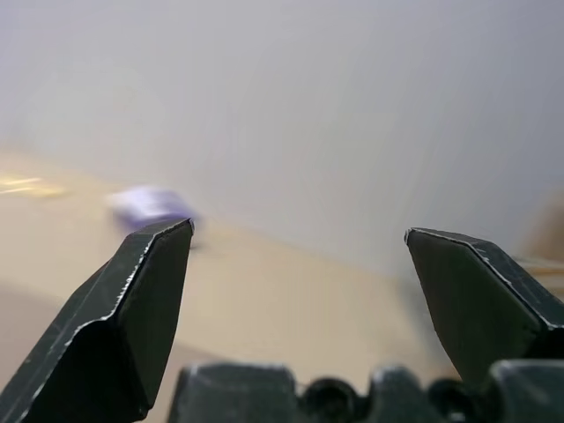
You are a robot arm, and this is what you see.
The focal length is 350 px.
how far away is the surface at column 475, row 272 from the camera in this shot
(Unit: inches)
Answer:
Depth: 3 inches.
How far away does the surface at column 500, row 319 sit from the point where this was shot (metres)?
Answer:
Close to 0.07 metres.
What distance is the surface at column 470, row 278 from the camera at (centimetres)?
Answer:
Roughly 7 centimetres.
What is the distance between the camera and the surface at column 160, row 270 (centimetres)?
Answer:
The depth is 7 centimetres.
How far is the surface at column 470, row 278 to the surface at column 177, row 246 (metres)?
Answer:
My estimate is 0.07 metres.
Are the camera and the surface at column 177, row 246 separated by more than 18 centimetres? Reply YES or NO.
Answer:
NO.
